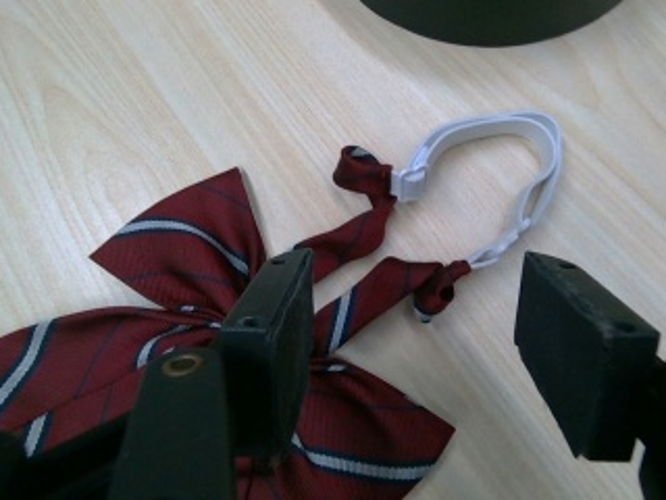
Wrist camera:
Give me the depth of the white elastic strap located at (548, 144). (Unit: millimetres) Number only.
158

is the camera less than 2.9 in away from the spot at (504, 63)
No

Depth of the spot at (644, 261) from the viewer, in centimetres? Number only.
14.7

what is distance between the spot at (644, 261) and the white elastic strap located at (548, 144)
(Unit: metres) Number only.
0.052

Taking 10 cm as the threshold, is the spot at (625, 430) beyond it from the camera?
No

